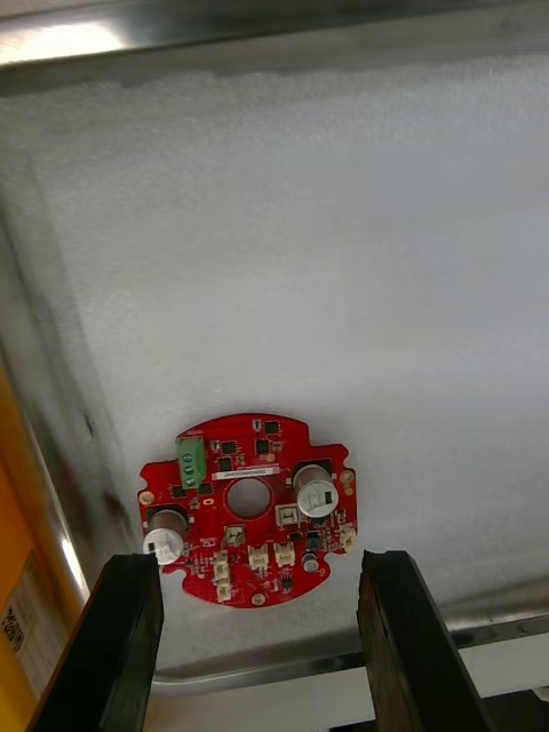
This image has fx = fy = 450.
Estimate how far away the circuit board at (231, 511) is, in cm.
19.2
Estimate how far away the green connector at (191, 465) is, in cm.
18.4
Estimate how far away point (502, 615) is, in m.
0.21
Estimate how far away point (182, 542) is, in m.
0.18
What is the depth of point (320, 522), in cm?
19.3
